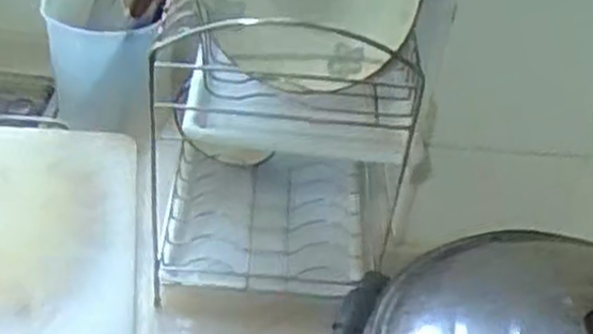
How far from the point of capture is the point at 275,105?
758 mm

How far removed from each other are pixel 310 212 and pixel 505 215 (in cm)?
22.6

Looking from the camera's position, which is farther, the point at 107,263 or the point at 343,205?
the point at 343,205

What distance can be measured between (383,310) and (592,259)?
17.9 centimetres

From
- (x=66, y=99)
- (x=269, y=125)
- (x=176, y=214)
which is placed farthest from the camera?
(x=66, y=99)

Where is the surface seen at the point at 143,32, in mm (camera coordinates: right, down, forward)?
(-182, -159, 982)

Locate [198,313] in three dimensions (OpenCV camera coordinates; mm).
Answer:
(-108, 161, 884)

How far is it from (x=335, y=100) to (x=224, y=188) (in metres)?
0.332

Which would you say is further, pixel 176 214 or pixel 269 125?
pixel 176 214

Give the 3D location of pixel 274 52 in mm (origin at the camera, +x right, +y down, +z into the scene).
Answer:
(-21, -106, 770)

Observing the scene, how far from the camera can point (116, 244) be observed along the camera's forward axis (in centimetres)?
90.5

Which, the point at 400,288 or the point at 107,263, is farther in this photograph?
the point at 107,263

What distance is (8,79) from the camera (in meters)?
1.207

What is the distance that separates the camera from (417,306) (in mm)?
629

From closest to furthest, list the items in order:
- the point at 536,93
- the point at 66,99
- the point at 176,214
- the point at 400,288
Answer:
the point at 400,288, the point at 536,93, the point at 176,214, the point at 66,99

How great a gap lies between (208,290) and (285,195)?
0.185 m

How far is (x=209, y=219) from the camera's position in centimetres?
97.7

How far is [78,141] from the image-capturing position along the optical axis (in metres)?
1.039

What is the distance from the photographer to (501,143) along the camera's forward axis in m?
0.865

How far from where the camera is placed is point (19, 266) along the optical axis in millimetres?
854

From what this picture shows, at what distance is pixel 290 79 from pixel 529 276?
0.280 meters

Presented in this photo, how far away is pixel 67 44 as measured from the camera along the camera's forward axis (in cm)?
104.9

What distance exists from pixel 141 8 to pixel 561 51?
1.736ft
